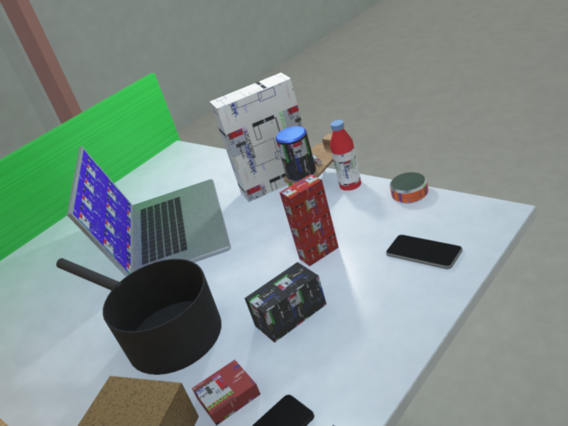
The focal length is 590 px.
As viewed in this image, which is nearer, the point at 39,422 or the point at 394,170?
the point at 39,422

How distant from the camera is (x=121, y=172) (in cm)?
183.0

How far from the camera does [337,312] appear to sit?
111.7cm

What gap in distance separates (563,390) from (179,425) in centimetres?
124.5

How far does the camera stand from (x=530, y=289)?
205.1 centimetres

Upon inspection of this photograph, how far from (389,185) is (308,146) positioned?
8.74 inches

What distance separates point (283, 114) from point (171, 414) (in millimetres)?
793

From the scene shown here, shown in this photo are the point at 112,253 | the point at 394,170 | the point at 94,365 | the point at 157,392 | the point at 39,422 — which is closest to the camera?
the point at 157,392

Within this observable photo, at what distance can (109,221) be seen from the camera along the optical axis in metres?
1.42

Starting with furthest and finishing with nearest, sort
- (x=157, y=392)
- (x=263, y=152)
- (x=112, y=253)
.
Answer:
(x=263, y=152) > (x=112, y=253) > (x=157, y=392)

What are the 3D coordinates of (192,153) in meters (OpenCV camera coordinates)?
(-0.287, -0.185, 1.854)

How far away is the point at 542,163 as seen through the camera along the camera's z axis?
8.673 feet

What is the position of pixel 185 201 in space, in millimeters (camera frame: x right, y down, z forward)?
(-263, -31, 1589)

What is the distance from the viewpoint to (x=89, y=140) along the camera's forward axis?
5.665 feet

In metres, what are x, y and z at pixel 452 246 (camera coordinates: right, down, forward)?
(0.334, 0.067, 1.176)

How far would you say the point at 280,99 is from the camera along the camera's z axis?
1.44 m

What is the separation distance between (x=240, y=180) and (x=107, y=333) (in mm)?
498

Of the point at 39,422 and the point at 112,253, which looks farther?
the point at 112,253

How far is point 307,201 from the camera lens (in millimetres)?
1183

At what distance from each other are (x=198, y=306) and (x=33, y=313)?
0.51 m

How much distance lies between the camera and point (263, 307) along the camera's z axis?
1.06 meters

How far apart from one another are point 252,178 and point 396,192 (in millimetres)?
372

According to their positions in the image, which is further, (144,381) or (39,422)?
(39,422)
